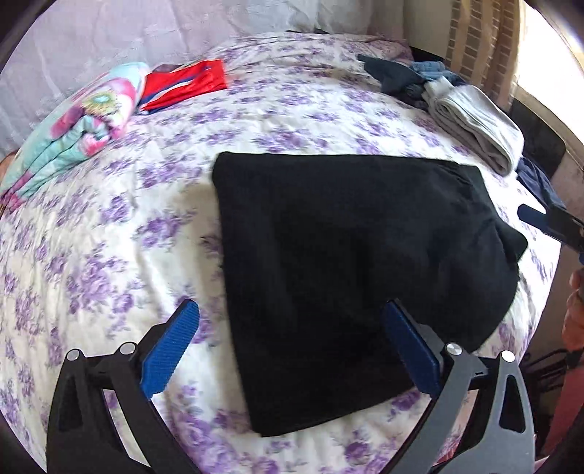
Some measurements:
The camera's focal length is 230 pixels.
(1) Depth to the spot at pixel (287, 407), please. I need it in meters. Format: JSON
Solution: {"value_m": 0.100}
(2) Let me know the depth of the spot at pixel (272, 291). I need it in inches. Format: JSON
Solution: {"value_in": 5.6}
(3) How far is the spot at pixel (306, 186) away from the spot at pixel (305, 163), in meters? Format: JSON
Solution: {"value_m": 0.029}
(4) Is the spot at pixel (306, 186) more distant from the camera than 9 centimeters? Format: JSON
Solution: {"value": true}
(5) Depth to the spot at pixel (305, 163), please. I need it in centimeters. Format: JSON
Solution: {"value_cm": 20.4}
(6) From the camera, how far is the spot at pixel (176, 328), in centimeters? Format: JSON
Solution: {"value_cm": 8.2}
